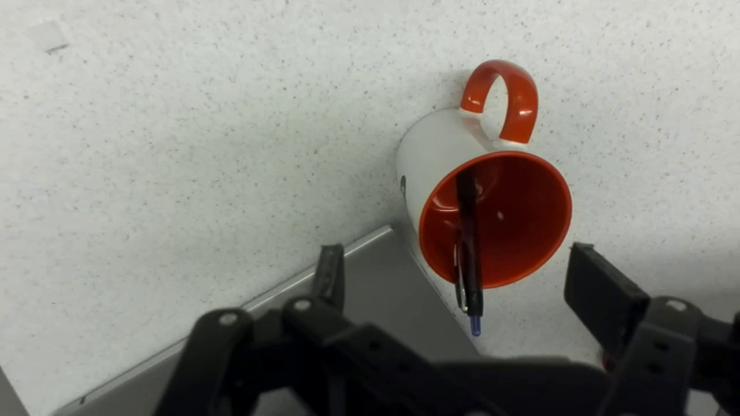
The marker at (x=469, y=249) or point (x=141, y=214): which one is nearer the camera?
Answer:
the marker at (x=469, y=249)
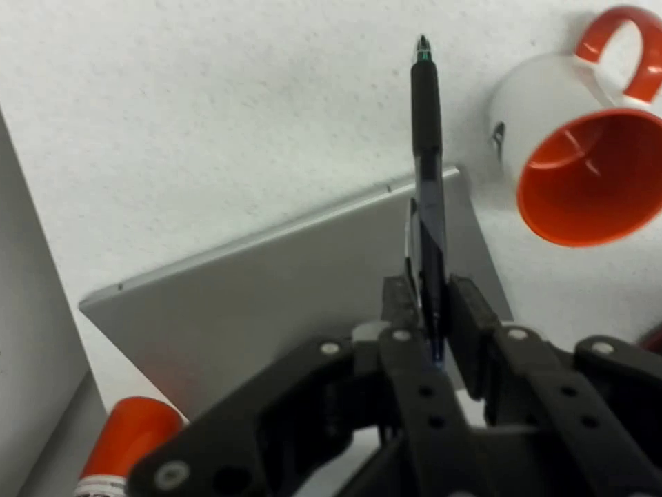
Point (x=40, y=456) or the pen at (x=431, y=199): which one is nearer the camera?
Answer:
the pen at (x=431, y=199)
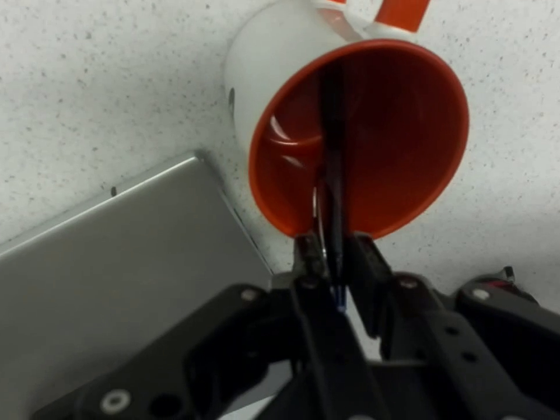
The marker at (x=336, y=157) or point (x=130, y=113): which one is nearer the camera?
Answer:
the marker at (x=336, y=157)
